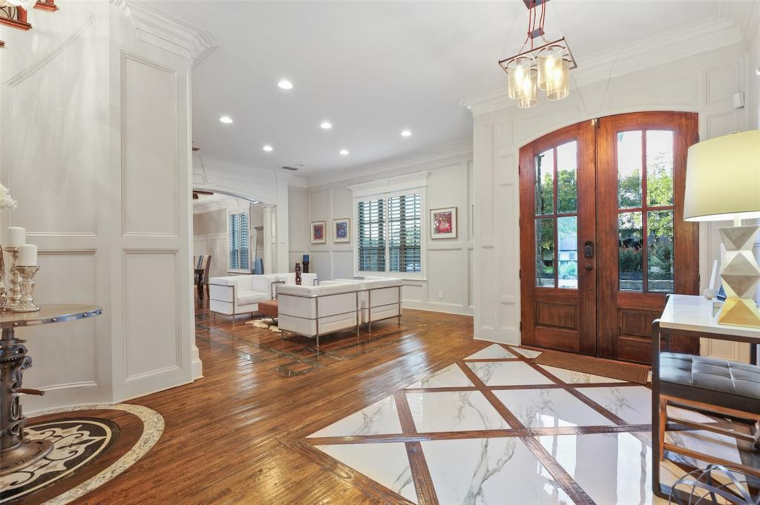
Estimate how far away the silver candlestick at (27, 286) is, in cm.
201.6
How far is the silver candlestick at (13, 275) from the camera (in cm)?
201.0
